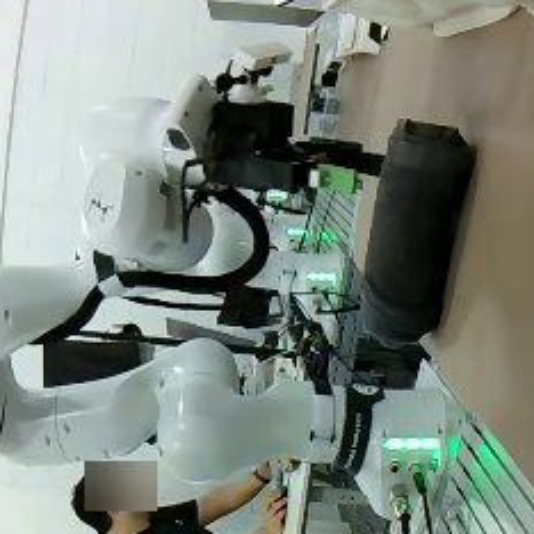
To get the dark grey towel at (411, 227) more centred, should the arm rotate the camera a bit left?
No
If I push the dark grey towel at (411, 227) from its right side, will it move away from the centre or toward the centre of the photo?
Toward the centre
